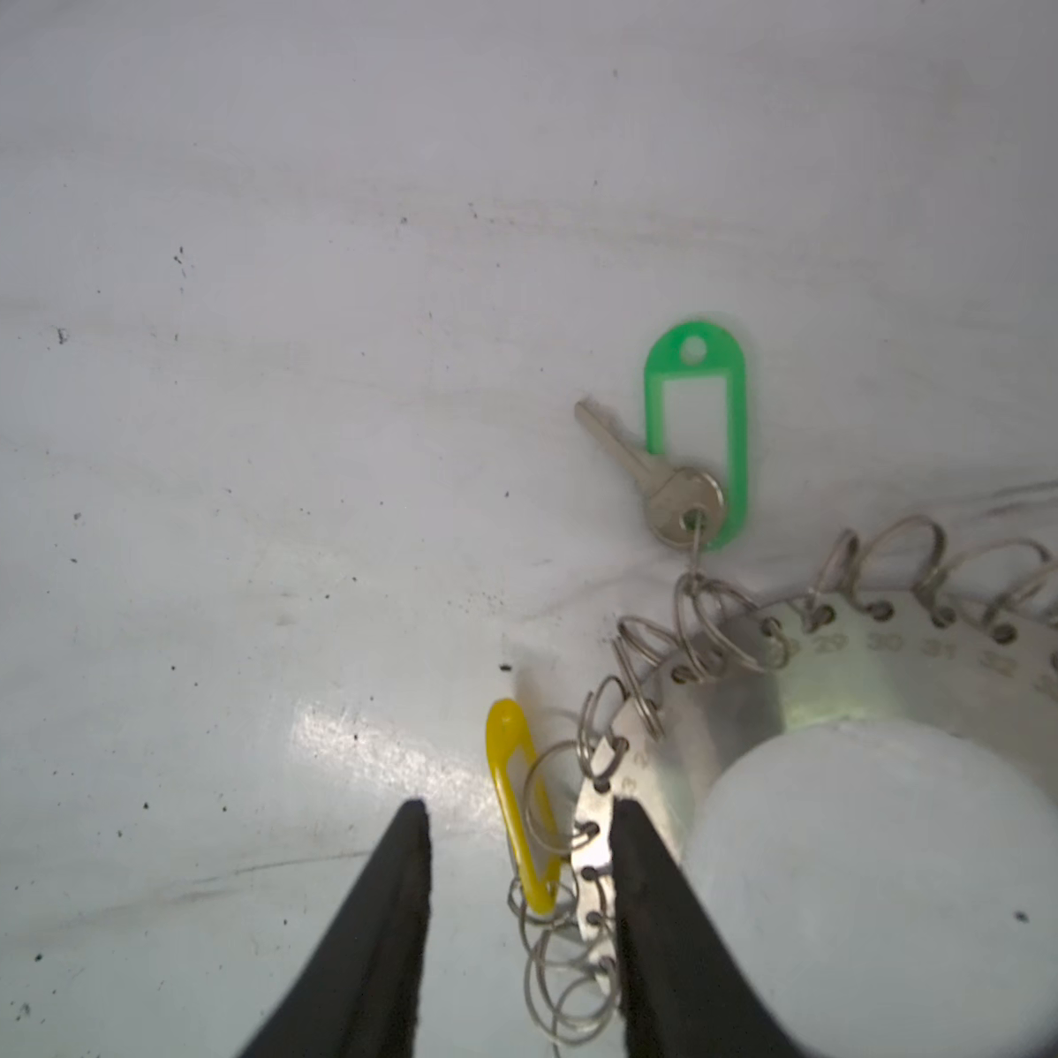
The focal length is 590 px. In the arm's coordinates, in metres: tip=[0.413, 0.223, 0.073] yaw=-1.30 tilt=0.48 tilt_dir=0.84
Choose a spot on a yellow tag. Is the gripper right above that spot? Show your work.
Yellow tag: pixel (521, 806)
Where the gripper would land: (571, 694)
Offset right in the image ≈ -0.011 m
Offset up in the image ≈ -0.026 m
Image right, in the arm's axes = (cos(yaw), sin(yaw)) = (cos(-1.30), sin(-1.30)) = (0.267, -0.964)
Image up, in the arm's axes = (-sin(yaw), cos(yaw)) = (0.964, 0.267)
Move = offset right × image right + offset up × image up = -0.011 × (0.267, -0.964) + (-0.026) × (0.964, 0.267) = (-0.028, 0.004) m
Goal = tip + move = (0.413, 0.223) + (-0.028, 0.004) = (0.385, 0.227) m
Distance to move = √((-0.028)² + 0.004²) = 0.028 m
Lined up (within 0.02 m)? 0.028 ≥ 0.02, so no
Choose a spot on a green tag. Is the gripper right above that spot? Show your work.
Green tag: pixel (695, 440)
Where the gripper would land: (571, 694)
Offset right in the image ≈ 0.030 m
Offset up in the image ≈ 0.060 m
Image right, in the arm's axes = (cos(yaw), sin(yaw)) = (cos(-1.30), sin(-1.30)) = (0.267, -0.964)
Image up, in the arm's axes = (-sin(yaw), cos(yaw)) = (0.964, 0.267)
Move = offset right × image right + offset up × image up = 0.030 × (0.267, -0.964) + 0.060 × (0.964, 0.267) = (0.066, -0.013) m
Goal = tip + move = (0.413, 0.223) + (0.066, -0.013) = (0.479, 0.210) m
Distance to move = √(0.066² + (-0.013)²) = 0.067 m
Lined up (within 0.02 m)? 0.067 ≥ 0.02, so no
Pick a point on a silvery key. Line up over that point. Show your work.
Silvery key: pixel (658, 478)
Where the gripper would land: (571, 694)
Offset right in the image ≈ 0.022 m
Offset up in the image ≈ 0.052 m
Image right, in the arm's axes = (cos(yaw), sin(yaw)) = (cos(-1.30), sin(-1.30)) = (0.267, -0.964)
Image up, in the arm's axes = (-sin(yaw), cos(yaw)) = (0.964, 0.267)
Move = offset right × image right + offset up × image up = 0.022 × (0.267, -0.964) + 0.052 × (0.964, 0.267) = (0.056, -0.007) m
Goal = tip + move = (0.413, 0.223) + (0.056, -0.007) = (0.469, 0.216) m
Distance to move = √(0.056² + (-0.007)²) = 0.056 m
Already lined up (within 0.02 m)? 0.056 ≥ 0.02, so no
